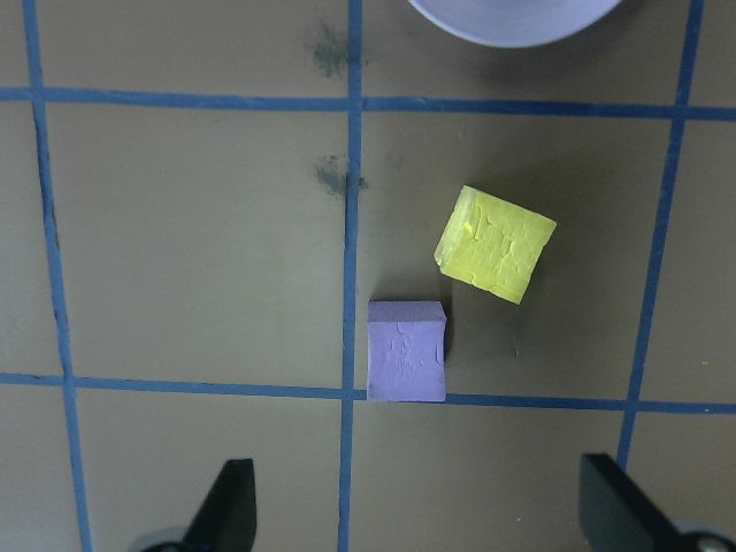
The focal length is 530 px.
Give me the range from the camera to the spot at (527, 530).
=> 48.1 cm
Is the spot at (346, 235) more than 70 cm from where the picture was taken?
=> no
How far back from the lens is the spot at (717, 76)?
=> 38.6 cm
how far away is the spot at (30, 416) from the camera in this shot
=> 46.8 cm
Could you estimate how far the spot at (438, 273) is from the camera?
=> 42.7 cm
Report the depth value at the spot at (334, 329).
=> 44.1 cm
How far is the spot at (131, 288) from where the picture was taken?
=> 43.7 cm
